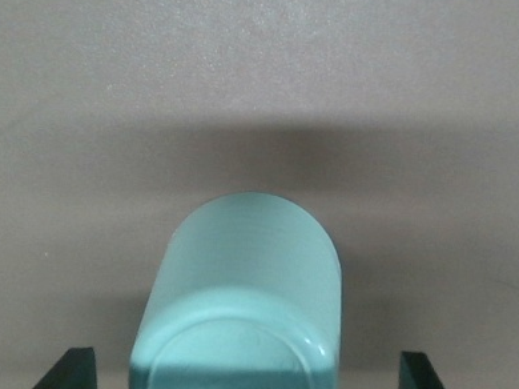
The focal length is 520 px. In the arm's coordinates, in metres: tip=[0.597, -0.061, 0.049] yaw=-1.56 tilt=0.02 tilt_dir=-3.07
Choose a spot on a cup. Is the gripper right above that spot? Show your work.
Cup: at (241, 373)
Going straight down, the gripper lands at: (252, 364)
Error right in the picture ≈ -0.002 m
Error up in the picture ≈ 0.011 m
Picture right, in the arm's axes = (cos(yaw), sin(yaw)) = (cos(-1.56), sin(-1.56)) = (0.011, -1.000)
Picture up, in the arm's axes = (-sin(yaw), cos(yaw)) = (1.000, 0.011)
Move = error right * picture right + error up * picture up = -0.002 * (0.011, -1.000) + 0.011 * (1.000, 0.011) = (0.011, 0.002) m
Target = tip + move = (0.597, -0.061) + (0.011, 0.002) = (0.608, -0.059) m
Distance to move = sqrt(0.011^2 + 0.002^2) = 0.011 m
Lined up (within 0.02 m)? 0.011 < 0.02, so yes
